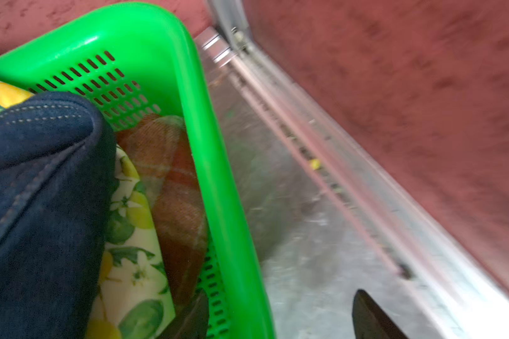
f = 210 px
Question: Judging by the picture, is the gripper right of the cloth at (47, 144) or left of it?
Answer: Right.

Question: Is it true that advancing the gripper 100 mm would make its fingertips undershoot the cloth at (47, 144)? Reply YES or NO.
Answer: NO.

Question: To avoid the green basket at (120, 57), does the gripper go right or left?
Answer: Right.

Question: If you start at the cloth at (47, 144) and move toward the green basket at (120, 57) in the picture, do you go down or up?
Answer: Up.

